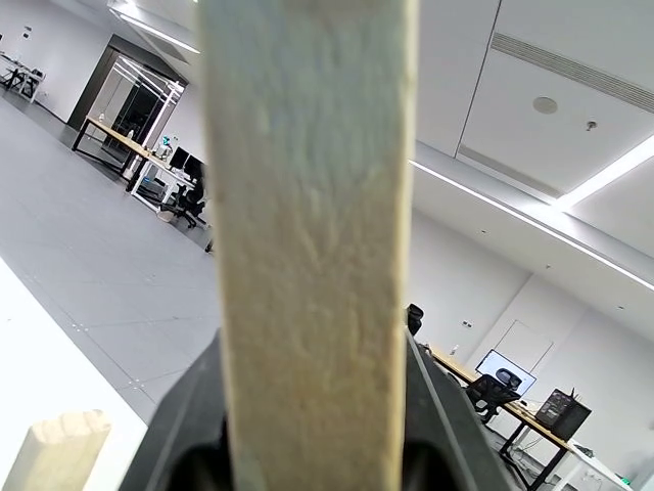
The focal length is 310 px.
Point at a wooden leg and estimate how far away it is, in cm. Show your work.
Pixel: (312, 257)
Endpoints: (216, 245), (407, 245)
Apparent span = 407 - 216 = 191 px
True span: about 3.3 cm
Distance from the camera = focal length * true span / apparent span = 310 * 3.3 / 191 = 5.4 cm
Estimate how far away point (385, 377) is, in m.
0.055
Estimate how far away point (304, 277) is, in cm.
5.2
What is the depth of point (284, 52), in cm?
4.7
